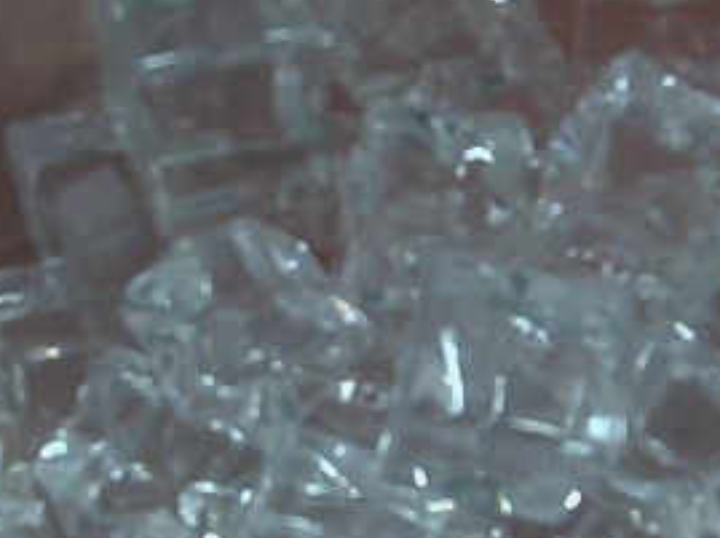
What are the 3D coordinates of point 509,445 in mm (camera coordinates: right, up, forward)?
(17, -20, 137)

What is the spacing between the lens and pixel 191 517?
0.138 m

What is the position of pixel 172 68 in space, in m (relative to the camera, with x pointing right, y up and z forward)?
(-0.020, 0.022, 0.136)

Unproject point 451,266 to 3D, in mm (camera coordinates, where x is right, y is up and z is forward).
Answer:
(10, 0, 140)

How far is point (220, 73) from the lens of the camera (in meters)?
0.137

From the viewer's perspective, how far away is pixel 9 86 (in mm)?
132

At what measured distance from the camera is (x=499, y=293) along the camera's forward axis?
0.139 meters

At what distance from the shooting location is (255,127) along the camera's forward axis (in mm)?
140

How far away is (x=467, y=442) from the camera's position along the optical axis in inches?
5.41

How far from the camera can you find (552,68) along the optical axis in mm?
146

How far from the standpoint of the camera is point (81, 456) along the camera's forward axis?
141 millimetres

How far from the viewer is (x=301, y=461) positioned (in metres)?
0.137

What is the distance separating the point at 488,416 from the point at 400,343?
0.013 m
